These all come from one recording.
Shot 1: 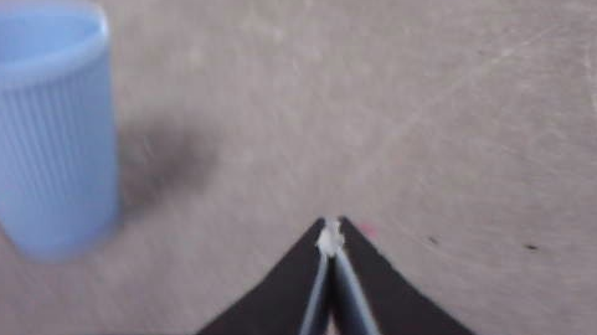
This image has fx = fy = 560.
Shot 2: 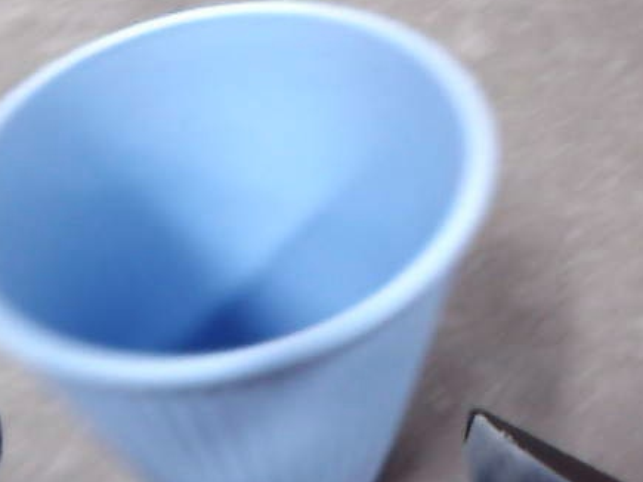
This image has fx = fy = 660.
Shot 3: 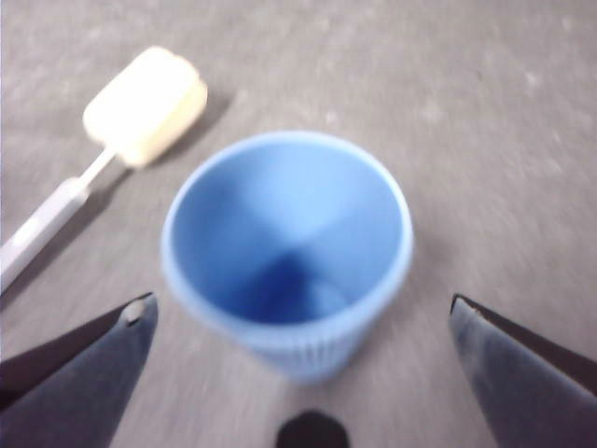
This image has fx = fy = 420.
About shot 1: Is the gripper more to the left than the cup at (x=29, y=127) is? no
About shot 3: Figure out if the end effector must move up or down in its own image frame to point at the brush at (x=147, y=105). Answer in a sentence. Camera frame says up.
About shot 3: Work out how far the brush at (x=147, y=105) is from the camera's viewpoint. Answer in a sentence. It's roughly 26.7 cm from the lens.
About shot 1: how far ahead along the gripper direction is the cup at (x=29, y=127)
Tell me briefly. Looks like 10.5 cm.
